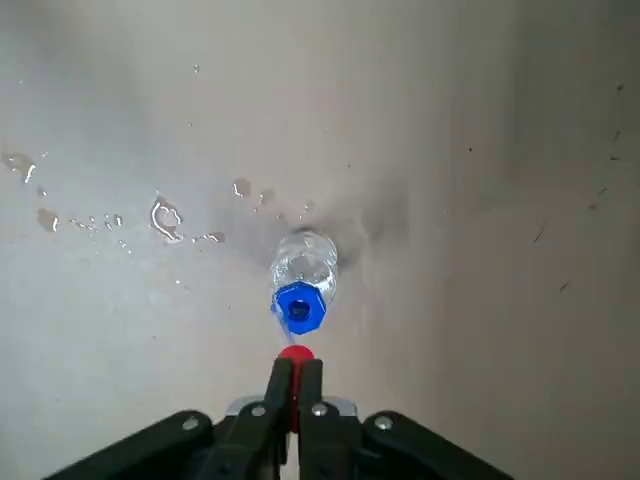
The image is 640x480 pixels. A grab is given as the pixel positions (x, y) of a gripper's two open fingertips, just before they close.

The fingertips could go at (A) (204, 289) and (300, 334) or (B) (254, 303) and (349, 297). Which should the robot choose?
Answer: B

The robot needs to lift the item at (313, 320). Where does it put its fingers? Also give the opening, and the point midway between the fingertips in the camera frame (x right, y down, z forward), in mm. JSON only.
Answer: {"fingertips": [[263, 272], [342, 297]], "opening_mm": 61, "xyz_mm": [-13, 32, 284]}

